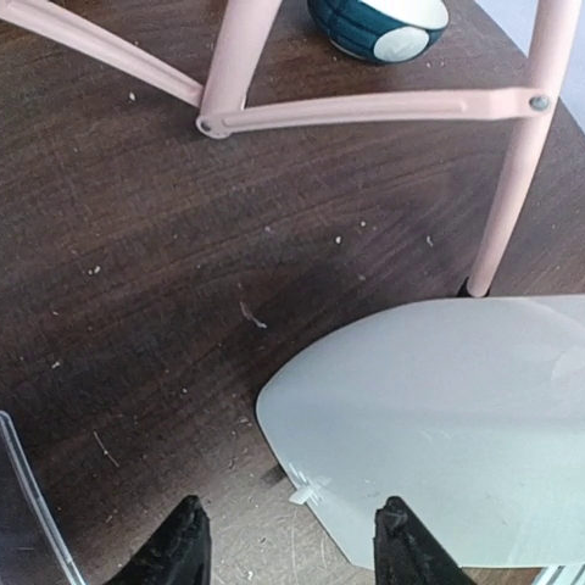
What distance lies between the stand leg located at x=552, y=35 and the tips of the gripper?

The gap is 15.4 cm.

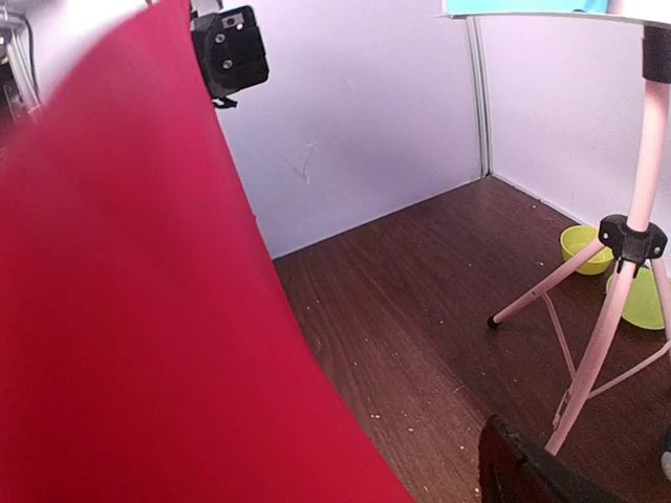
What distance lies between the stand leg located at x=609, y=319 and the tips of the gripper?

The gap is 24.5 cm.

